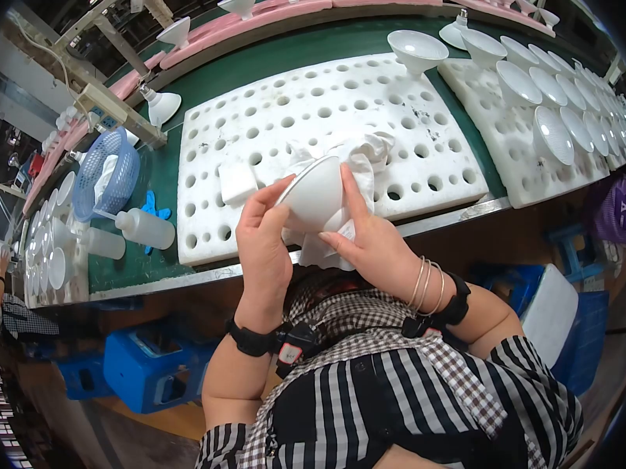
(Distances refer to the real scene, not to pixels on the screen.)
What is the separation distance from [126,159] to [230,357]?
1.677ft

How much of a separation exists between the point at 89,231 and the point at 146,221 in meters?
0.20

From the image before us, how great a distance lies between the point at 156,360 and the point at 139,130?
0.78 meters

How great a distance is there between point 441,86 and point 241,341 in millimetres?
616

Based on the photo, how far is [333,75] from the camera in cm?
41.5

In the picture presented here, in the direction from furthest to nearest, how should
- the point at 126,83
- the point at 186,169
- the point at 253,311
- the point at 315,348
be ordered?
the point at 126,83 > the point at 186,169 > the point at 315,348 > the point at 253,311

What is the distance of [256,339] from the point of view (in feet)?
0.84

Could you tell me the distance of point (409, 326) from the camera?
11.00 inches

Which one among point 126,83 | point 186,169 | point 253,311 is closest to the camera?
point 253,311

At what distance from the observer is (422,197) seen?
0.34 meters

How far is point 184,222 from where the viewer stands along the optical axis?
392mm

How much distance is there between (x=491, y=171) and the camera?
355mm

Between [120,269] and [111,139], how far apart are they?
1.303 feet

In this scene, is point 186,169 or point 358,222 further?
point 186,169

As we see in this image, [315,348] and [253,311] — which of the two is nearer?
[253,311]

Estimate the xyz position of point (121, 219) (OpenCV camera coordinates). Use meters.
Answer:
(-0.326, -0.026, 0.314)

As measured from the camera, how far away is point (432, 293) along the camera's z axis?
0.24 m

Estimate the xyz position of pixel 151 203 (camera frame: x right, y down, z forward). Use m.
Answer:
(-0.370, -0.073, 0.458)

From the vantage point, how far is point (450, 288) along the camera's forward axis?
24.9 centimetres

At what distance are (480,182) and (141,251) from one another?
0.69m

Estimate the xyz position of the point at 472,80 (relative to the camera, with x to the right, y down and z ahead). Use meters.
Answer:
(0.359, -0.336, 0.360)

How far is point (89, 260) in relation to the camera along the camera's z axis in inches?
18.92

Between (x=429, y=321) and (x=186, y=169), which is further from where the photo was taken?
(x=186, y=169)
